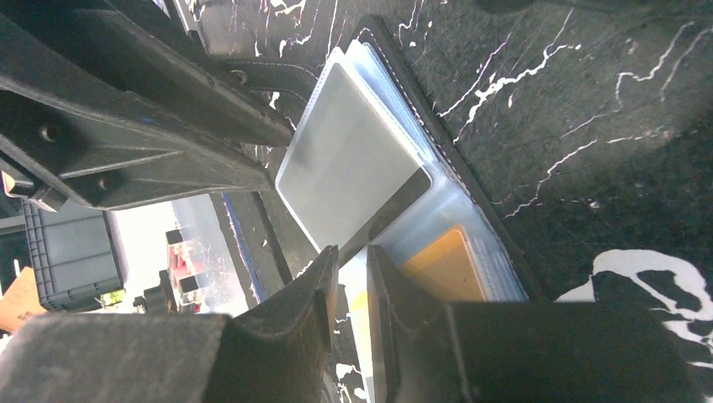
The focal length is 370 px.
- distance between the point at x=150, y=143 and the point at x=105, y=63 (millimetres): 46
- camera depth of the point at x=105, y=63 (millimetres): 148
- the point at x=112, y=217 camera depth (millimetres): 1975
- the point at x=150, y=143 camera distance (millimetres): 135
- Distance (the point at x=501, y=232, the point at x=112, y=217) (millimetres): 2325
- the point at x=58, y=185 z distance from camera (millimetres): 141
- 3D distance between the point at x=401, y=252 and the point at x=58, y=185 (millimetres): 136
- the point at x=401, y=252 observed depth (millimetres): 134
